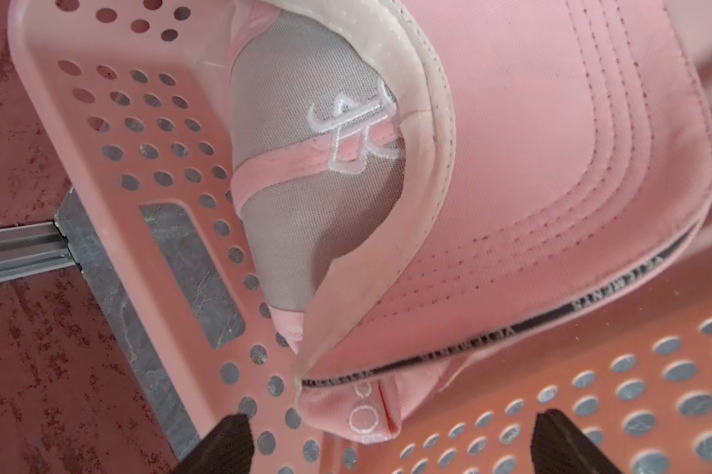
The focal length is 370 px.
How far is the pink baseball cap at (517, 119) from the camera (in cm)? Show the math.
Actual size ≈ 17.2 cm
Opposite edges: (233, 174), (699, 85)
Size in pixels = √((699 − 233)² + (174 − 85)²) = 474 px
Distance from the camera = focal length × actual size ÷ size in pixels = 370 × 17.2 ÷ 474 = 13.4 cm
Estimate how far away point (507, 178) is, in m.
0.129
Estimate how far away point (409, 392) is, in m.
0.134
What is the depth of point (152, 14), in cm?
18.6
